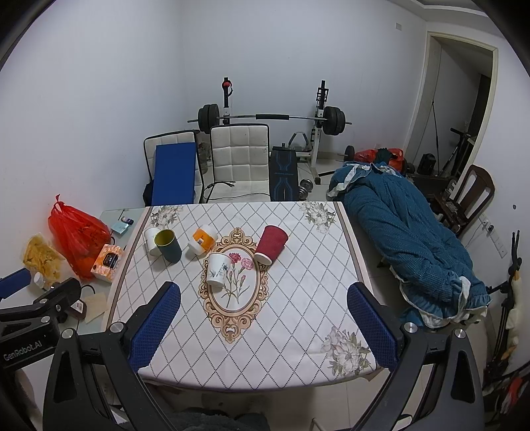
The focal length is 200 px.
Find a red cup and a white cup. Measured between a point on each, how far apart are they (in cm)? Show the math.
Red cup: pixel (273, 240), depth ≈ 64.2 cm
White cup: pixel (218, 261), depth ≈ 59.3 cm
Gap across the image ≈ 17.7 cm
Depth gap = 64.2 - 59.3 = 4.9 cm
Distance = sqrt(gap across the image^2 + depth gap^2) = sqrt(17.7^2 + 4.9^2) = 18.4 cm
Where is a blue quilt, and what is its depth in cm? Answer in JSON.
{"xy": [433, 265], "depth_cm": 91.5}
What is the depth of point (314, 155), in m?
2.29
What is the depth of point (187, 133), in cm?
122.0
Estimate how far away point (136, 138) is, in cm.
110.6
